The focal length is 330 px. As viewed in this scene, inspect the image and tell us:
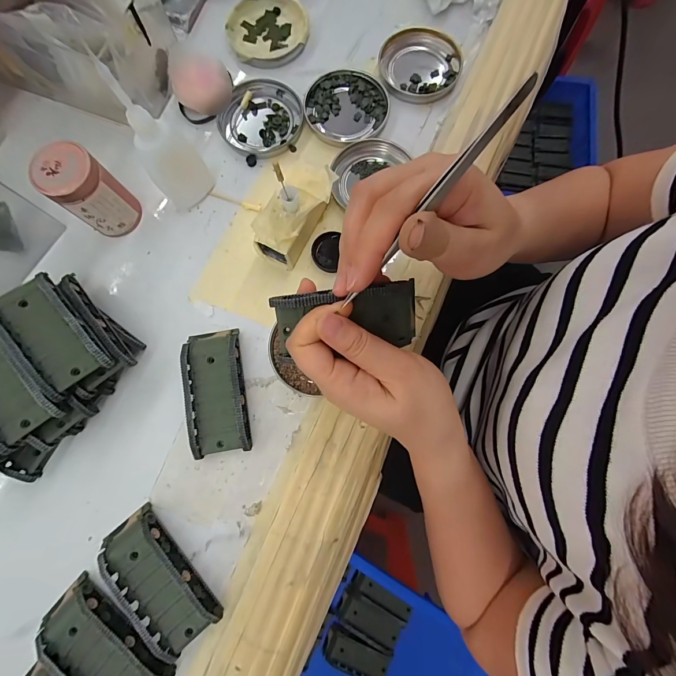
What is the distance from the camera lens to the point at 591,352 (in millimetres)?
205

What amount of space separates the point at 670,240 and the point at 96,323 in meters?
0.39

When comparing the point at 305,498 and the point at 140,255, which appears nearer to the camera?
the point at 305,498

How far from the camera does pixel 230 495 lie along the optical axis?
257 mm

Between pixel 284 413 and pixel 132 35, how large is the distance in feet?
1.08

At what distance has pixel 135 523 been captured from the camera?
24.6 centimetres

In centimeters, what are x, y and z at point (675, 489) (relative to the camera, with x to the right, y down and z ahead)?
(14.8, 6.6, 14.4)

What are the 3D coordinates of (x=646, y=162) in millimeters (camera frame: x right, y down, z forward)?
(278, -158, 295)

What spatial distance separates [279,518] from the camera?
24.9 cm

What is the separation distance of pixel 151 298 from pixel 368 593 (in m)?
0.51

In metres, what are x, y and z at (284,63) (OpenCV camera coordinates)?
(-0.053, -0.272, 0.324)

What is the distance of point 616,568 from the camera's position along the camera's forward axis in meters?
0.15

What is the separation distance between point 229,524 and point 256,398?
0.10m

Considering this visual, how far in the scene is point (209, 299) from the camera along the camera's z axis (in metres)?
0.28

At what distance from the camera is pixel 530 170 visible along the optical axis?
0.87 meters

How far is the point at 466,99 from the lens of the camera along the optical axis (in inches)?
12.37

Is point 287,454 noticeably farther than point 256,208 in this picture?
No

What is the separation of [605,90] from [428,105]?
1560 millimetres

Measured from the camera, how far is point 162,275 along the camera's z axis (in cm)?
29.1

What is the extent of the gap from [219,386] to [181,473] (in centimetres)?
7.6

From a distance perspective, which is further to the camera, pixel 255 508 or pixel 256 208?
pixel 256 208
